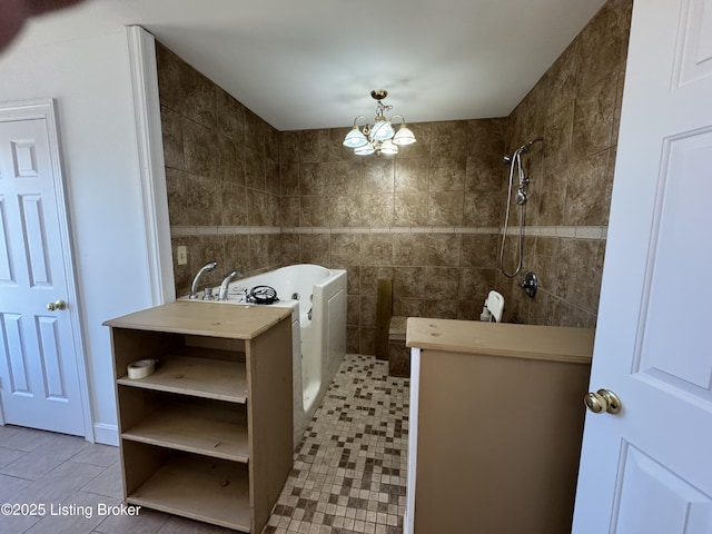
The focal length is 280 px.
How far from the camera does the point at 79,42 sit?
151 centimetres

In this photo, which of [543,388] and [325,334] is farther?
[325,334]

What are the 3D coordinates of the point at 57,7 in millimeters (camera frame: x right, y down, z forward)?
(-1366, -1188, 1295)

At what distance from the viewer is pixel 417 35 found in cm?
149

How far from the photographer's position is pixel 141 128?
1494 millimetres

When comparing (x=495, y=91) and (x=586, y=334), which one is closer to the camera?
(x=586, y=334)

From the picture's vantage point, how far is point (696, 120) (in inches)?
21.9

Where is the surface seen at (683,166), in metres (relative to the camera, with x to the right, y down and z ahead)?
(0.68, -0.21, 0.58)

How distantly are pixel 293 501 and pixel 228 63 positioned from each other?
2516 mm

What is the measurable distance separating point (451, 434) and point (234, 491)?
1080 mm

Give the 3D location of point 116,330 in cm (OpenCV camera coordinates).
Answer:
(-106, 28, 125)

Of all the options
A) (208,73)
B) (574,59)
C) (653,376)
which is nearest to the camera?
(653,376)

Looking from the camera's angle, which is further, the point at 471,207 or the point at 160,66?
the point at 471,207

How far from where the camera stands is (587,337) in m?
1.07

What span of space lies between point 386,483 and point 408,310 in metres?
1.67

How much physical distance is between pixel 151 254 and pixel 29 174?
0.89 meters

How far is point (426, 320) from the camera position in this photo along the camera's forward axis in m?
1.20

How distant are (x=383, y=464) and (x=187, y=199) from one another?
1.99m

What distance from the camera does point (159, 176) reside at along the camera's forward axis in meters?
1.57

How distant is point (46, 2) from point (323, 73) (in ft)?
4.36

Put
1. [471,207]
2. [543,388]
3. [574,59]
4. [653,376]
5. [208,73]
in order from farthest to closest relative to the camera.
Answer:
[471,207]
[208,73]
[574,59]
[543,388]
[653,376]

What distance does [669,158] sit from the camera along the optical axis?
24.1 inches

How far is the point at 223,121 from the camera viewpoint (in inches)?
84.4
